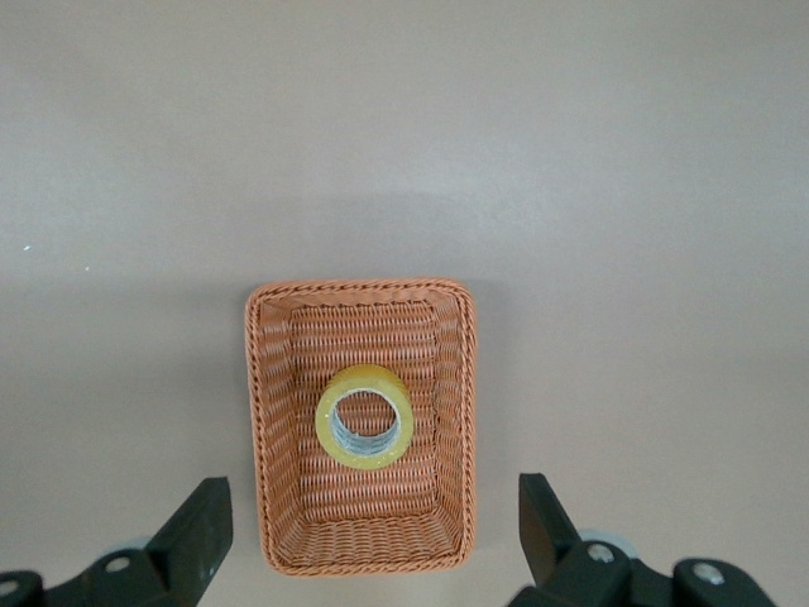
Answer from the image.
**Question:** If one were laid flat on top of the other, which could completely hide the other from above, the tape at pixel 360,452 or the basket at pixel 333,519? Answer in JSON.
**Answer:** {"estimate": "the basket"}

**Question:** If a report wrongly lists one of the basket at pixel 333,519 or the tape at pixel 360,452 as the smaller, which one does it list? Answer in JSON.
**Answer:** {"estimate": "the basket"}

